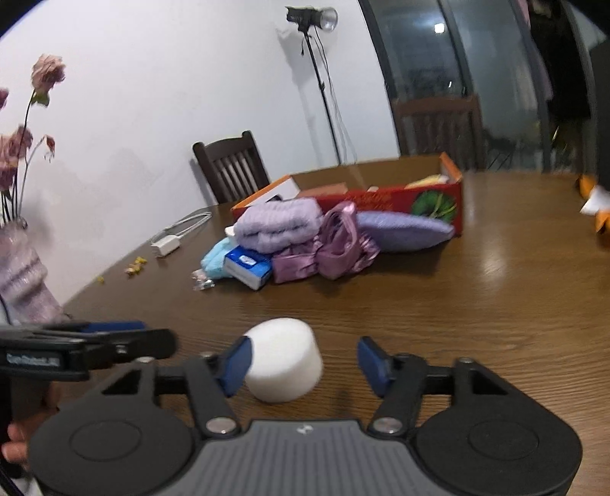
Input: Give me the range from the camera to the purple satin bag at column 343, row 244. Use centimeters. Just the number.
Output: 26.6
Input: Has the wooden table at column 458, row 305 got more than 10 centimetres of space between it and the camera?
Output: Yes.
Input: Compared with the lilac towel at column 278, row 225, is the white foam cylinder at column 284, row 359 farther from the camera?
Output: No.
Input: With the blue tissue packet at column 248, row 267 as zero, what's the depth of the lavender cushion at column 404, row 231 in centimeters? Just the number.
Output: -5.1
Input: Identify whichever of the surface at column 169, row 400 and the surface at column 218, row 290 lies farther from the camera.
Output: surface at column 218, row 290
